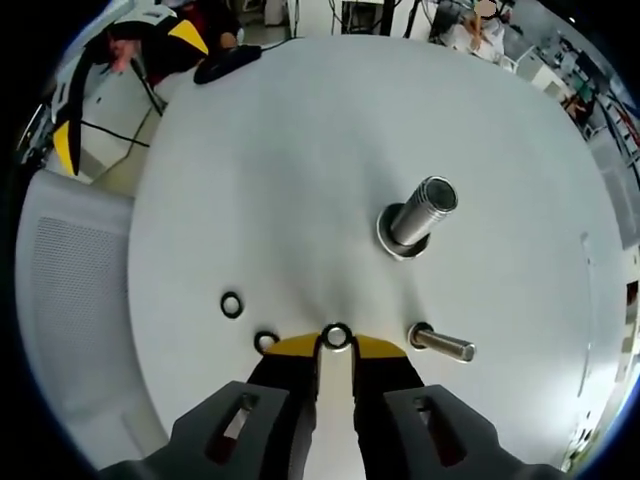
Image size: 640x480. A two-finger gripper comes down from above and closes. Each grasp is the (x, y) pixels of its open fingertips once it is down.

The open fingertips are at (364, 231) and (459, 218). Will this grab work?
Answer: Yes

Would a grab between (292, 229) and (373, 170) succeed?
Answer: No

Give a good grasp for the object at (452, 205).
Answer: [[396, 173], [438, 271]]

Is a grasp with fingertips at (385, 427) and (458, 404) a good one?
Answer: No

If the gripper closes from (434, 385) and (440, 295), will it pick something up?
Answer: Yes

